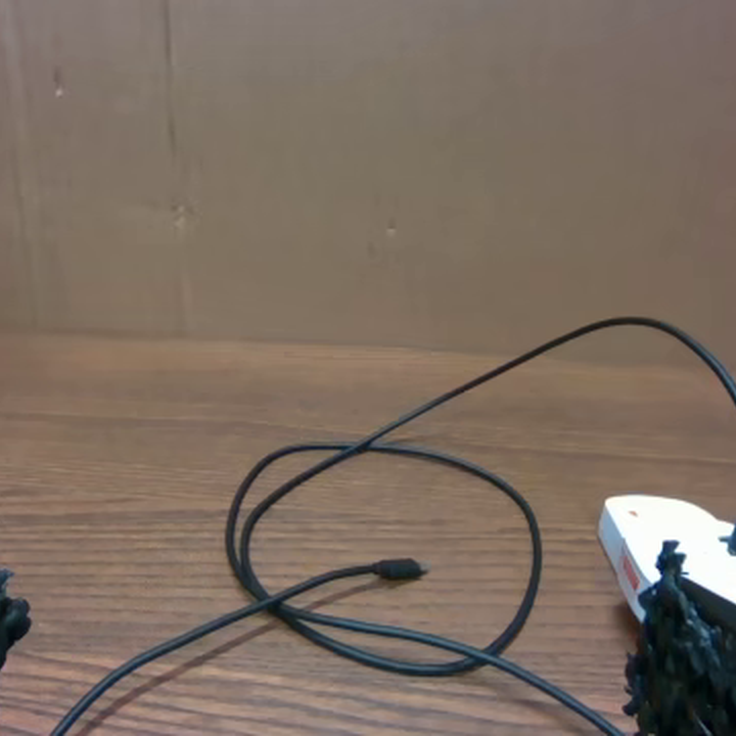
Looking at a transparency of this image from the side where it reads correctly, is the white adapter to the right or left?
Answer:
right
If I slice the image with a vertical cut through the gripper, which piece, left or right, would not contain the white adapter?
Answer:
left
